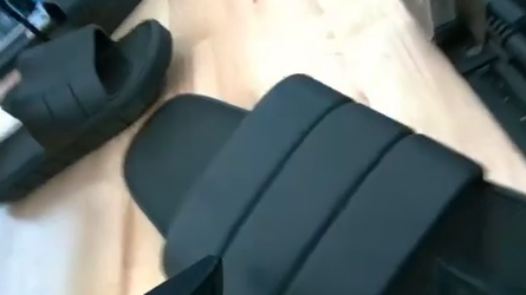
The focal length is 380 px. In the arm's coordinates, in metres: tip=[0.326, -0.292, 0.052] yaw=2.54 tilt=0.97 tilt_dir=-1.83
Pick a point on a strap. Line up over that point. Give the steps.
Strap: at (260, 277)
Spot straight below the gripper: (342, 283)
Error right in the picture ~ -0.028 m
Error up in the picture ~ 0.005 m
Picture right, in the arm's axes = (cos(yaw), sin(yaw)) = (cos(2.54), sin(2.54)) = (-0.824, 0.566)
Picture up, in the arm's axes = (-sin(yaw), cos(yaw)) = (-0.566, -0.824)
Move = error right * picture right + error up * picture up = -0.028 * (-0.824, 0.566) + 0.005 * (-0.566, -0.824) = (0.020, -0.020) m
New position = tip + move = (0.326, -0.292) + (0.020, -0.020) = (0.346, -0.312) m
Distance to move = sqrt(0.020**2 + (-0.020)**2) = 0.028 m
Lined up before the move (within 0.02 m)? 0.028 >= 0.02, so no
